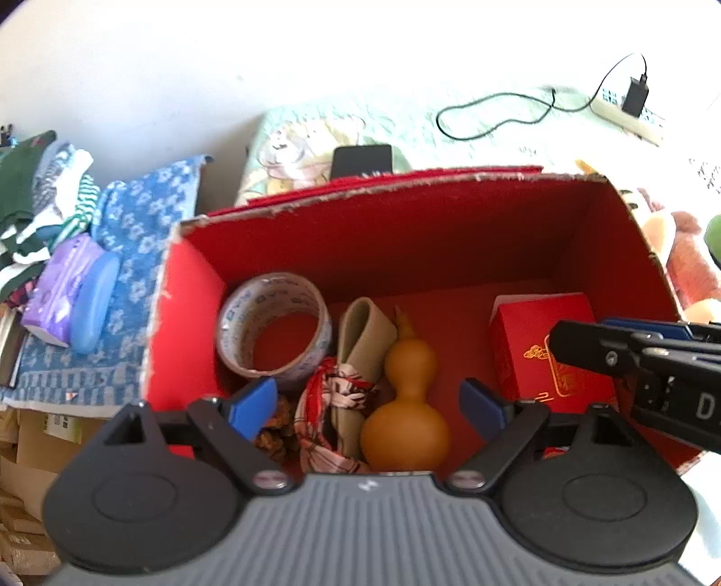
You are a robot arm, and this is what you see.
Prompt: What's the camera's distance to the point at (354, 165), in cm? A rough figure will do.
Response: 36

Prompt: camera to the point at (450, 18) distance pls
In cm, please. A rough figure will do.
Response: 36

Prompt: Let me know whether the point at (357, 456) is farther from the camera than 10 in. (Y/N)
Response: N

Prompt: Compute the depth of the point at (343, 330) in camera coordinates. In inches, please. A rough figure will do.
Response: 9

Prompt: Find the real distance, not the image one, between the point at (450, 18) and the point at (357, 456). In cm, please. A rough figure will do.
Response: 56

